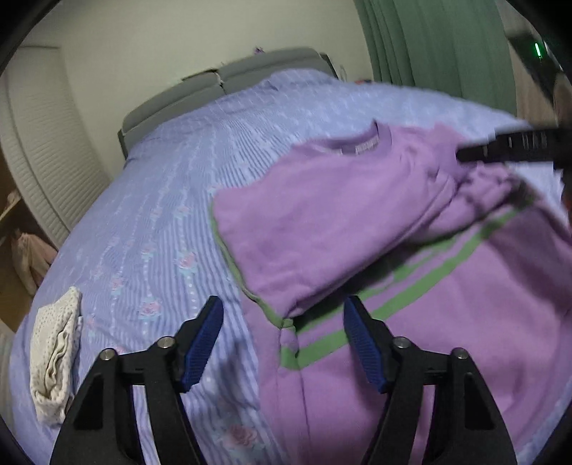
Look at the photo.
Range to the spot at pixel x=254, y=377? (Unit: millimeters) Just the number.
107

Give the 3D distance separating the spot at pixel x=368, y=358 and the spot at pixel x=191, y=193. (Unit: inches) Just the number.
11.7

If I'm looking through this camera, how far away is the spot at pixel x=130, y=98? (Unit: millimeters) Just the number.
1208

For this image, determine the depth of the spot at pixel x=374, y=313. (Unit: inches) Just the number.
4.3

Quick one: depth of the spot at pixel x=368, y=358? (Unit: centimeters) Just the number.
7.3

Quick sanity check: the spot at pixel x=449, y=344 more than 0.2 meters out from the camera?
no

